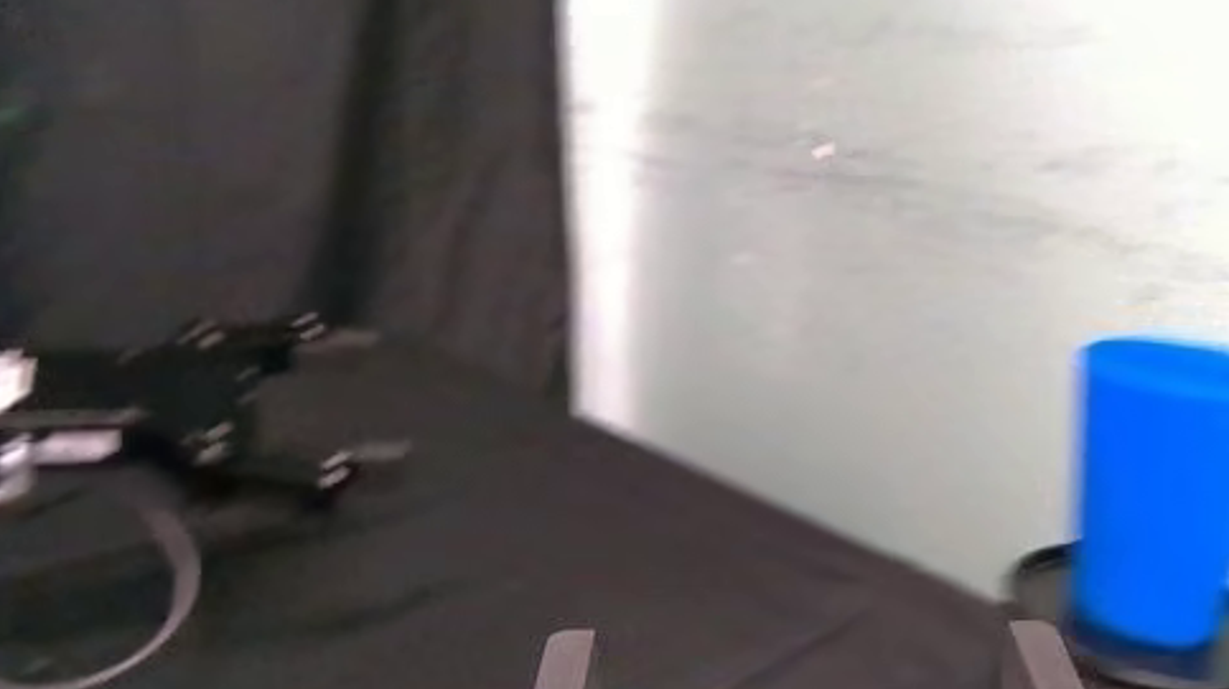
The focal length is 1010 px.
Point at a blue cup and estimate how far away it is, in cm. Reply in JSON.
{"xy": [1184, 420], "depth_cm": 27.1}
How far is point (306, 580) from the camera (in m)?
0.477
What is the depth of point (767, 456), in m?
1.007
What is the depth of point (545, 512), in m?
0.567
